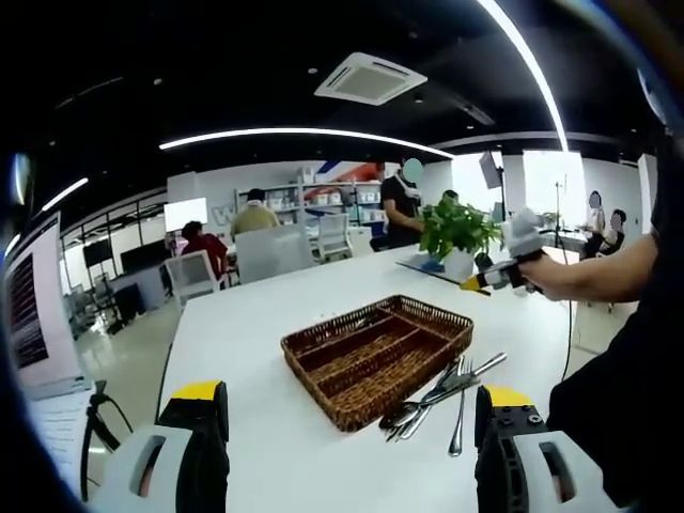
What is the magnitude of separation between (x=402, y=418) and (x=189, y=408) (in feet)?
0.998

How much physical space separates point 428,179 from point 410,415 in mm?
6098

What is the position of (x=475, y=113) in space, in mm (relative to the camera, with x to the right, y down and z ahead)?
(1964, -2659, 2599)

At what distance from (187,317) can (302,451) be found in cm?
72.8

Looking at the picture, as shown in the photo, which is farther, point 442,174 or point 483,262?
point 442,174

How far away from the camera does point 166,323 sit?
226.1cm

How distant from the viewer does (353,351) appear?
46.0 cm

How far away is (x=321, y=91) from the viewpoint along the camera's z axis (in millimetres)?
1743

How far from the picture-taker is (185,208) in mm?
2137

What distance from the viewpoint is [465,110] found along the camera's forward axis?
8.384 feet

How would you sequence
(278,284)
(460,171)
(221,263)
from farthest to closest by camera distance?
(460,171), (221,263), (278,284)

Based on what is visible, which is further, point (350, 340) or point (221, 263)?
point (221, 263)

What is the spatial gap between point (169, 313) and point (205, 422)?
12.392 ft

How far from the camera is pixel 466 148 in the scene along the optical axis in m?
4.199

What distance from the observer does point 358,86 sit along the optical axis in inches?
66.90

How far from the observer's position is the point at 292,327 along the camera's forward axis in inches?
23.63

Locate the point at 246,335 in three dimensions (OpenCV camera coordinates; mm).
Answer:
(-303, 164, 565)

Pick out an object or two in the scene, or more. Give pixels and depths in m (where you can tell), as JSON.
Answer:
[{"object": "white table", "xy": [268, 428], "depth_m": 0.275}, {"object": "brown wicker tray", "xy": [375, 358], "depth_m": 0.393}, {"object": "stand", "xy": [37, 321]}]
